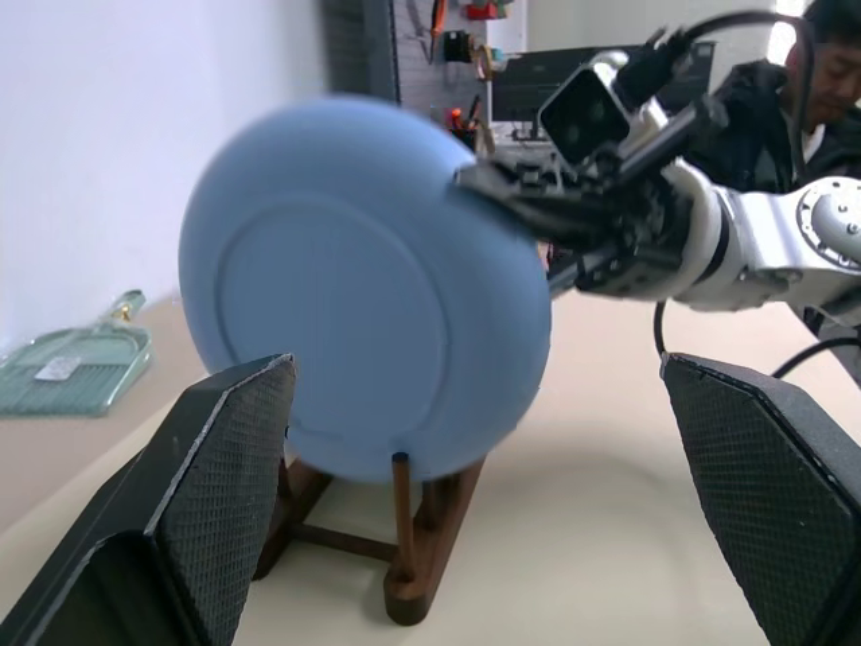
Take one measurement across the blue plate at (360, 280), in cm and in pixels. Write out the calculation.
True span ≈ 17.2 cm
Endpoints: (224, 150), (513, 427)
Span in pixels = √((513 - 224)² + (427 - 150)²) = 400 px
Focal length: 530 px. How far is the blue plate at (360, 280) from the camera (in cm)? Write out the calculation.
Depth = focal length × true span / span in pixels = 530 × 17.2 / 400 = 22.8 cm
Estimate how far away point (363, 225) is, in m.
0.205
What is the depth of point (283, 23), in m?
0.934
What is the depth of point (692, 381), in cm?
9.1
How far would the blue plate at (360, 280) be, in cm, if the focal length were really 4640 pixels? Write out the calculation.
Depth = focal length × true span / span in pixels = 4640 × 17.2 / 400 = 199.5 cm
